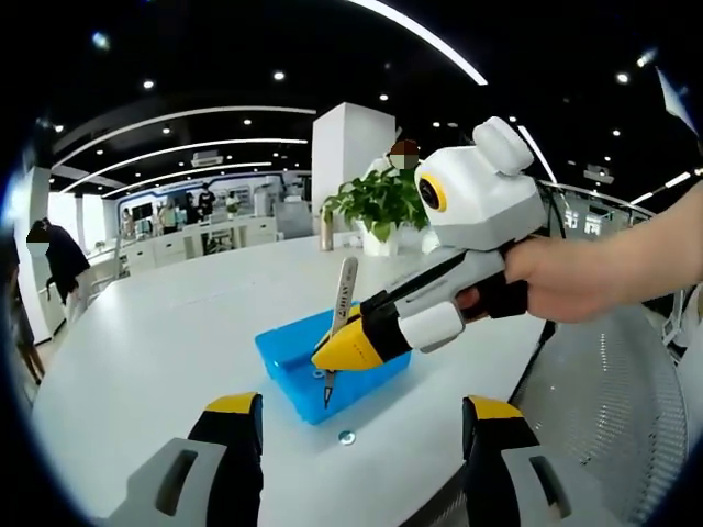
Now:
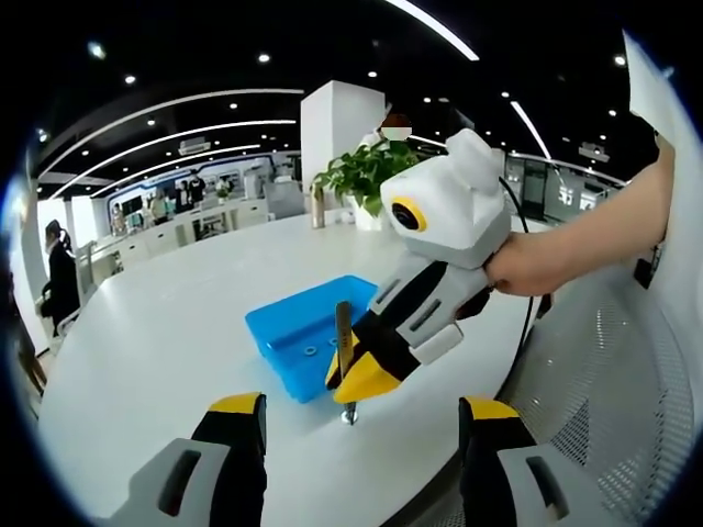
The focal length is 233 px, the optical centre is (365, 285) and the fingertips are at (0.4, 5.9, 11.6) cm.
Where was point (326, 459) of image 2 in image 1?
[333, 477]
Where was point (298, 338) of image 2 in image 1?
[306, 361]
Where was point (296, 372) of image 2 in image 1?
[305, 394]
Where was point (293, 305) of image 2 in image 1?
[302, 329]
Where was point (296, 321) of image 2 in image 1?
[304, 344]
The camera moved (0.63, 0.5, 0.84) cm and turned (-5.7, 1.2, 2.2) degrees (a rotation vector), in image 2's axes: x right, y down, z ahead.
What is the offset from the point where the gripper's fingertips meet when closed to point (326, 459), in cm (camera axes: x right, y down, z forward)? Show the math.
In image 1: (333, 477)
Lens distortion: too large to triangulate
Depth ~ 15.3 cm
Right of the camera ~ -3.2 cm
Down from the camera ~ 14.6 cm
Offset = (right, down, depth) - fingertips = (-3.2, 14.6, 15.3) - (0.4, 5.9, 11.6) = (-3.6, 8.7, 3.7) cm
Between the fingers? no
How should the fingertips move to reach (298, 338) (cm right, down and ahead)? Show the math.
In image 1: (306, 361)
Lens distortion: small
Without the rotation = (306, 361) rotated by (5.7, -1.2, -2.2) degrees = (305, 339)
Shift in x = 305 - 298 = 7 px, too small to triangulate
Depth ~ 28.8 cm
Right of the camera ~ -8.7 cm
Down from the camera ~ 6.9 cm
Offset = (right, down, depth) - fingertips = (-8.7, 6.9, 28.8) - (0.4, 5.9, 11.6) = (-9.1, 1.0, 17.2) cm
Between the fingers? no
